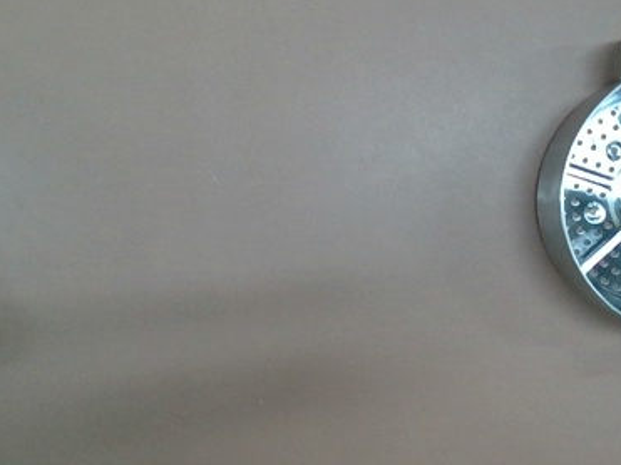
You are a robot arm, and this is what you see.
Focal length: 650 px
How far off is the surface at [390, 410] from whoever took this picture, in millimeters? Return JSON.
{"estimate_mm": 623}
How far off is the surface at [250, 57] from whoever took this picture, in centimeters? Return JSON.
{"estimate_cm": 61.3}
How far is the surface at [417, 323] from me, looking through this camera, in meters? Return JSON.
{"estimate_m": 0.615}
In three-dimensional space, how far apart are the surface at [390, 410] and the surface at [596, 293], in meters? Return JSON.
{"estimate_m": 0.226}
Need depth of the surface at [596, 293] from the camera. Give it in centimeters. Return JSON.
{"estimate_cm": 52.5}
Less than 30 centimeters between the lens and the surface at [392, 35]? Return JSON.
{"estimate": false}
